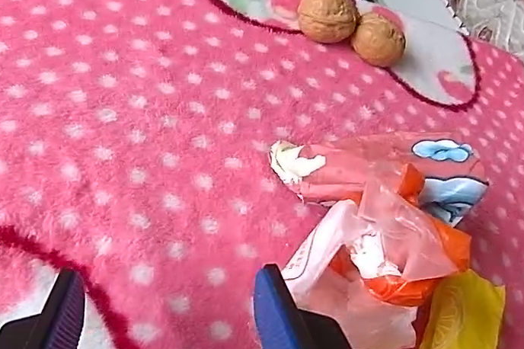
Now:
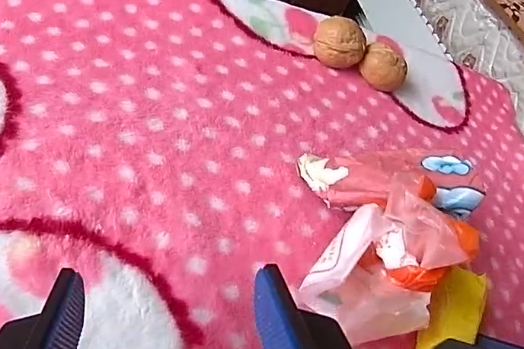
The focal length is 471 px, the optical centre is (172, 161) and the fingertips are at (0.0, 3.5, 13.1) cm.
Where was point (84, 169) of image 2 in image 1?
[23, 168]
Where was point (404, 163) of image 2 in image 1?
[392, 149]
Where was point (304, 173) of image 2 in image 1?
[275, 164]
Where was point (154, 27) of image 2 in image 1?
[117, 8]
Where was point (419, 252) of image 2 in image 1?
[401, 259]
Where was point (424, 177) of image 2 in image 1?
[409, 167]
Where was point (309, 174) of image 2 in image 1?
[280, 165]
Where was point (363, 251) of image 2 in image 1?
[331, 258]
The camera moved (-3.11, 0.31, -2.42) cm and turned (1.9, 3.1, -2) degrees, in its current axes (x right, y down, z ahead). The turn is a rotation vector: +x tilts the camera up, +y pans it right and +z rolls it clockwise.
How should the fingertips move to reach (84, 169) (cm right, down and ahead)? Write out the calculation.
Same point in image 1: (23, 168)
Lens distortion: small
Without the rotation = (23, 168) rotated by (-1.9, -3.1, 2) degrees = (-6, 178)
Shift in x = -6 - 84 = -90 px
Pixels from centre = -6 - 172 = -178 px
Depth = (focal length × move right - pixels from centre × move ahead) / shift = (471 × (-3.11) - (-178) × (-2.42)) / (-90) = (-1464.81 - 430.76) / (-90) = -1895.57 / (-90) = 21.1 cm
Right of the camera = (x - centre x) × depth / focal length = (84 - 172) × 21.1 / 471 = -3.9 cm
Down from the camera = (y - centre y) × depth / focal length = (169 - 161) × 21.1 / 471 = 0.4 cm
Offset = (right, down, depth) - fingertips = (-3.9, 0.4, 21.1) - (0.0, 3.5, 13.1) = (-3.9, -3.1, 8.0) cm
Is that point where the fingertips would close? no
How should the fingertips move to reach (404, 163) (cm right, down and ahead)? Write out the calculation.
Same point in image 1: (392, 149)
Lens distortion: too large to triangulate
Depth by eye ≈ 20.2 cm
Right of the camera ≈ 10.9 cm
Down from the camera ≈ 0.1 cm
Offset = (right, down, depth) - fingertips = (10.9, 0.1, 20.2) - (0.0, 3.5, 13.1) = (10.9, -3.4, 7.1) cm
Is that point where the fingertips would close? no
